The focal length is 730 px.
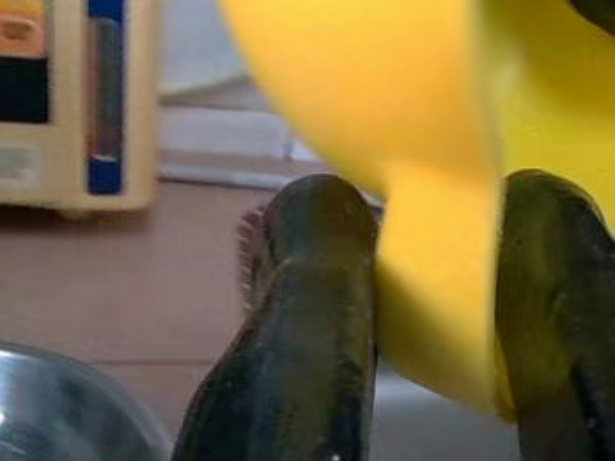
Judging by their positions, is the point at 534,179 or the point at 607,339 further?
the point at 534,179

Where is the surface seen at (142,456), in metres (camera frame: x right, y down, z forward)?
(-0.047, 0.066, 0.215)

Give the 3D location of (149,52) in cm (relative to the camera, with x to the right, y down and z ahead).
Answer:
(-7.5, -8.6, 34.8)

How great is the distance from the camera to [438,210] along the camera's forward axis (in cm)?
7.3

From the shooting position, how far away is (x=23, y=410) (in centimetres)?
23.3

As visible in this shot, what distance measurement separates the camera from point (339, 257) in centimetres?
7.7

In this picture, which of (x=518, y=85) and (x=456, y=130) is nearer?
(x=456, y=130)

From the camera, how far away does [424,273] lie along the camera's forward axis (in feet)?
0.25

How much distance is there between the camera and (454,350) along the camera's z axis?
0.251ft

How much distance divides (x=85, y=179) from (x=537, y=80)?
25.4cm

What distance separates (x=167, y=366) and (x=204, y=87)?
263 mm

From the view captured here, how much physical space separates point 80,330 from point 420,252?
10.04 inches

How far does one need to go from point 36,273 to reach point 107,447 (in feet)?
0.47

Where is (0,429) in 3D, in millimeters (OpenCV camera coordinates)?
(-94, 61, 232)

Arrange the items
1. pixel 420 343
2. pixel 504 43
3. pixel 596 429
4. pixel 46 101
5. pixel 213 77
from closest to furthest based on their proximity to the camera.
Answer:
pixel 596 429 < pixel 420 343 < pixel 504 43 < pixel 46 101 < pixel 213 77

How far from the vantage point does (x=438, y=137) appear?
69 millimetres

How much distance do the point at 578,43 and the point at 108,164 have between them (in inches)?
10.09

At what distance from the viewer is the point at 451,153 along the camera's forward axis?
6.9cm

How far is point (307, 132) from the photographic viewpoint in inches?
3.34

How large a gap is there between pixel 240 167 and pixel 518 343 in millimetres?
446

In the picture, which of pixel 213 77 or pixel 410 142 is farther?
pixel 213 77

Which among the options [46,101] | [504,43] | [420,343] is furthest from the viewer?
[46,101]

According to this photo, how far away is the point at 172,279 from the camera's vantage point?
0.35 metres
